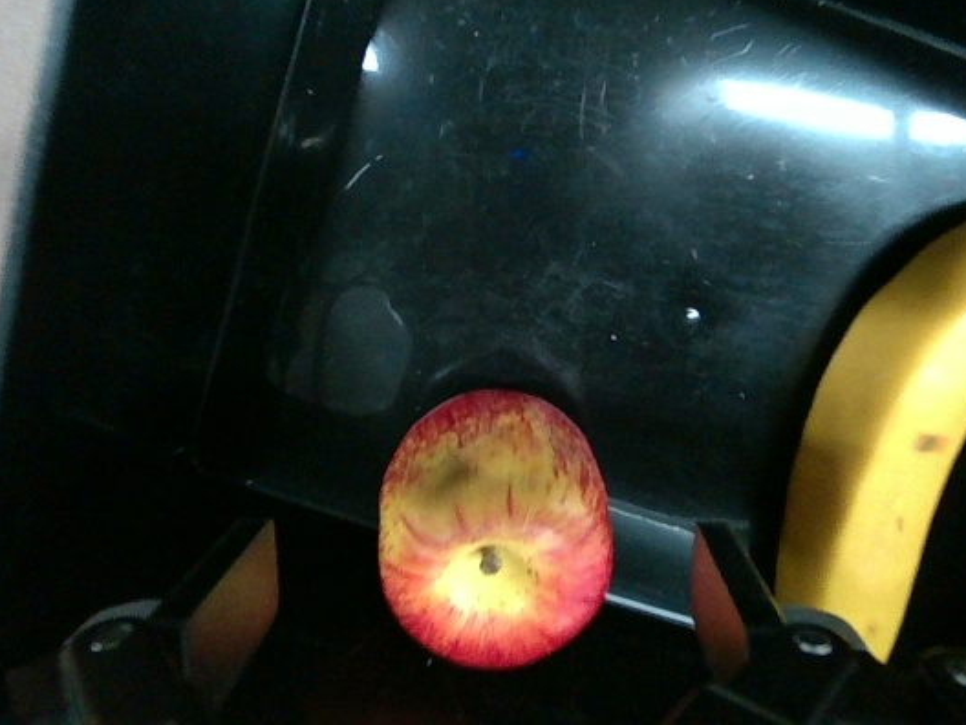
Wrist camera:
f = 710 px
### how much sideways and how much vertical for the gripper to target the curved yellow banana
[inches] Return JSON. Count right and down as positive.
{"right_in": 4.9, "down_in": -1.7}

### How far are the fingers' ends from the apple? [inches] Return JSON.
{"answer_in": 0.8}

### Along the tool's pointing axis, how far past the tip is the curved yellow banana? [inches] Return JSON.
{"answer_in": 1.6}

